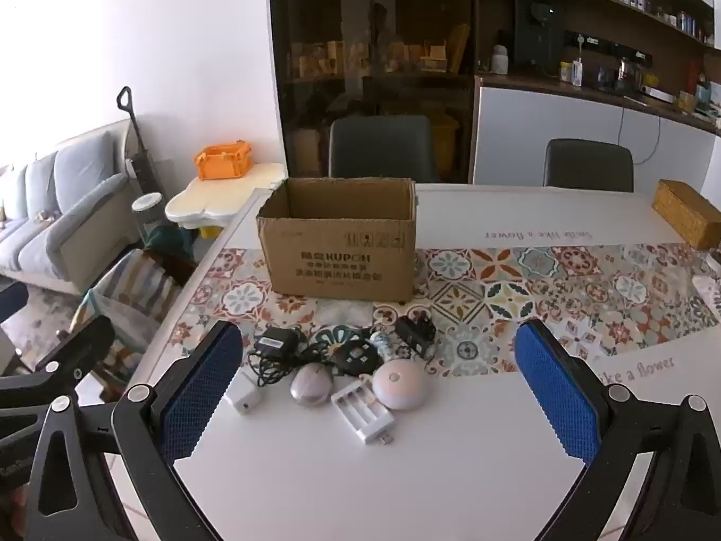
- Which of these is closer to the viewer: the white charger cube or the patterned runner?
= white charger cube
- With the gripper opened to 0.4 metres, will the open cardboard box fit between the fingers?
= yep
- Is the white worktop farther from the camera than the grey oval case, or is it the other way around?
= grey oval case
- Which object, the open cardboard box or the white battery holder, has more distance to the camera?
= open cardboard box
